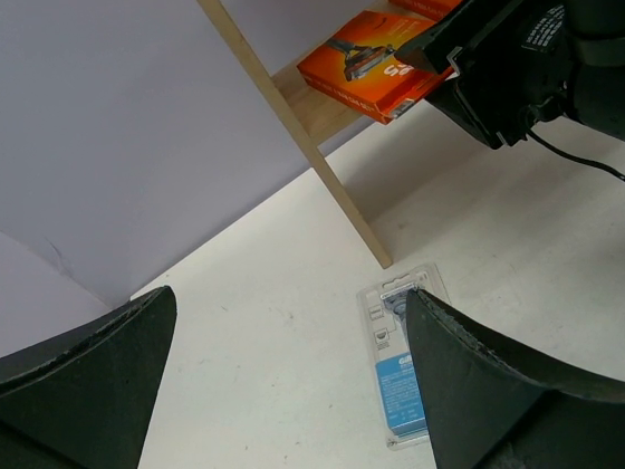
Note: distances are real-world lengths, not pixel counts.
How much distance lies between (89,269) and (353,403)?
556 millimetres

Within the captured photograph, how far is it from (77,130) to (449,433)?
68.6 centimetres

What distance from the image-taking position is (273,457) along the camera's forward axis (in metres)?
0.468

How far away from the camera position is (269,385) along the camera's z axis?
532 millimetres

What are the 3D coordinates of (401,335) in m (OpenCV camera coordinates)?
(0.097, 0.111, 0.481)

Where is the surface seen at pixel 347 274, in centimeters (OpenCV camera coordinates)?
(4.7, 5.3, 58.5)

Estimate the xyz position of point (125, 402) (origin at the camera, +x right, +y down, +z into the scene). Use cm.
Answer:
(-4.7, 4.2, 10.7)

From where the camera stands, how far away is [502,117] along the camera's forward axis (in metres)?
0.283

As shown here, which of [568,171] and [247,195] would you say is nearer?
[568,171]

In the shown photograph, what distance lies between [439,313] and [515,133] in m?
0.219

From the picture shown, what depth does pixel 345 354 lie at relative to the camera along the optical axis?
19.93 inches

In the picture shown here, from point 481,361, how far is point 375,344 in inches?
16.60

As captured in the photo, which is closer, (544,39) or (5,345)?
(544,39)

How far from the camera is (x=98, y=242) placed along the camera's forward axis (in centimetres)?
75.4

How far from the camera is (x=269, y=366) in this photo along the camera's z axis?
0.552m

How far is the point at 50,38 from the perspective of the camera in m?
0.566

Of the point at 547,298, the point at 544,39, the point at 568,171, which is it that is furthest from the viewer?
the point at 568,171

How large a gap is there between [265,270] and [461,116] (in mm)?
429

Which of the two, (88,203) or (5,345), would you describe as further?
(88,203)

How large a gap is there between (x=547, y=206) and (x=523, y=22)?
29.7 cm

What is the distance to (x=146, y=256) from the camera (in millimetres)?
799

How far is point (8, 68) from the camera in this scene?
570 mm

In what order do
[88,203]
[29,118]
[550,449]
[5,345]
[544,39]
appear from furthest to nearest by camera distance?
1. [88,203]
2. [29,118]
3. [5,345]
4. [544,39]
5. [550,449]
